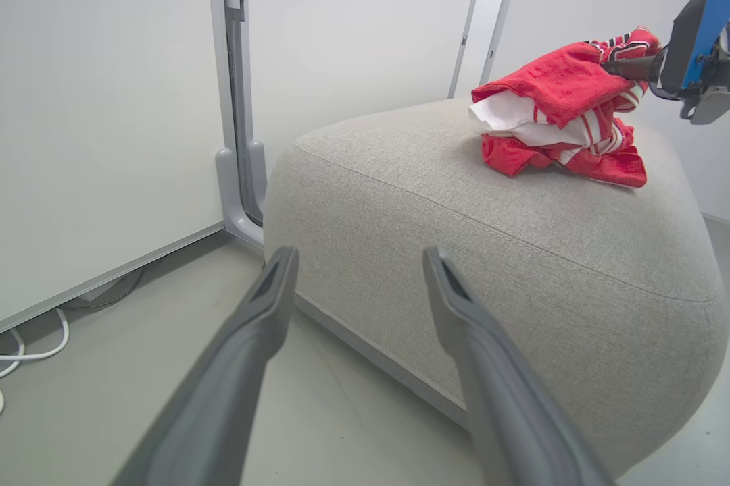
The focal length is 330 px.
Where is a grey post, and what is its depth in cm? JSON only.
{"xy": [240, 135], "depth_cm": 71.0}
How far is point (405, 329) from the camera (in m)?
0.399
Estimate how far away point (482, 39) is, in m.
1.342
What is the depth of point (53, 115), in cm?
42.0
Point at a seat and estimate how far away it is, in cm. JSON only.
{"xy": [480, 223], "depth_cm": 32.6}
